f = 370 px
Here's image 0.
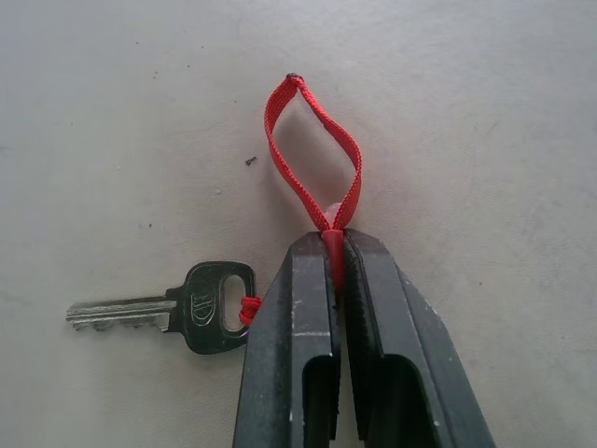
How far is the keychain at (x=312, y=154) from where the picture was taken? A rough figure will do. 0.12 metres
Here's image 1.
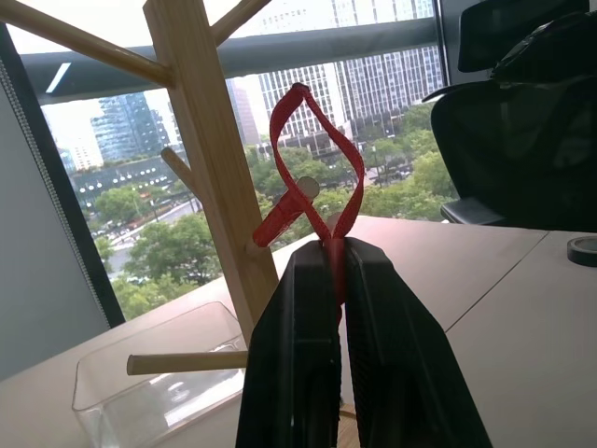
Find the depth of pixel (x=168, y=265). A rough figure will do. 0.88 metres
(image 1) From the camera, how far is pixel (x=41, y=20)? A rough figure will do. 0.12 metres
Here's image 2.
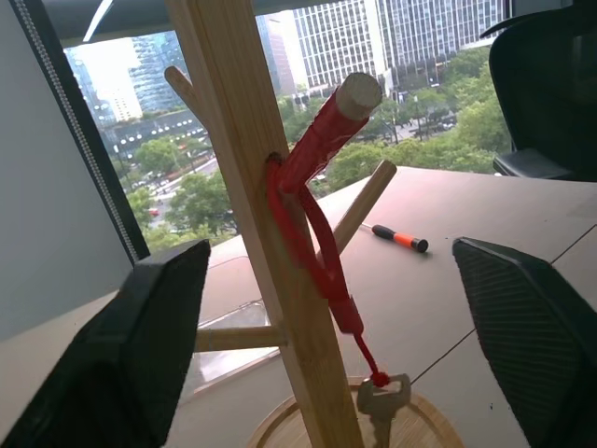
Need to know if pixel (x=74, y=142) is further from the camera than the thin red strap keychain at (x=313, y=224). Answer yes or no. yes
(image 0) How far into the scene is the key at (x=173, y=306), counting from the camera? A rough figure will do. 0.11 metres
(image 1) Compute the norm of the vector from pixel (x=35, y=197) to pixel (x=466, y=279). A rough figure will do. 0.71 metres
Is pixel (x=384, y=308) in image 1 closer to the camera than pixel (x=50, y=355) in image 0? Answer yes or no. yes
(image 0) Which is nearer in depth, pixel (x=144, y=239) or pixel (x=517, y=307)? pixel (x=517, y=307)
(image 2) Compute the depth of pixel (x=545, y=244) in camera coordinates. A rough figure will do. 0.39 metres
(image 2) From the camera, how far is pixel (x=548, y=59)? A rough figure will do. 0.84 metres
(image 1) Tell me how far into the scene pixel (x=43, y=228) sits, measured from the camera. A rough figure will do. 0.63 metres
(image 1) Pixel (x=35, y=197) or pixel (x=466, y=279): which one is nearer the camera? pixel (x=466, y=279)
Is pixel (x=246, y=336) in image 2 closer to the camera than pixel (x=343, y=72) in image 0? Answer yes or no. no
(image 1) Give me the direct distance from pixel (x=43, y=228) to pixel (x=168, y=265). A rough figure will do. 0.30 metres
